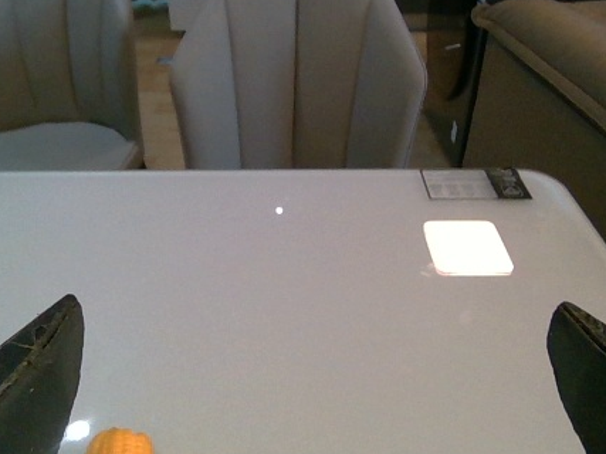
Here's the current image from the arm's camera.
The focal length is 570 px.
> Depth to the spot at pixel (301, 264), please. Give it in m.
Somewhere near 0.654 meters.
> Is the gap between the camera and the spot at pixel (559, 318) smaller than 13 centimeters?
yes
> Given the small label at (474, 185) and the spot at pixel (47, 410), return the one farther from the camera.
The small label at (474, 185) sits farther back.
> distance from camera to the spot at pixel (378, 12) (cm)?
The depth is 100.1 centimeters.
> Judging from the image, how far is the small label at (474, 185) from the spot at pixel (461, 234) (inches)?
Around 4.5 inches.
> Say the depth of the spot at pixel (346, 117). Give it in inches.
Roughly 42.6 inches.
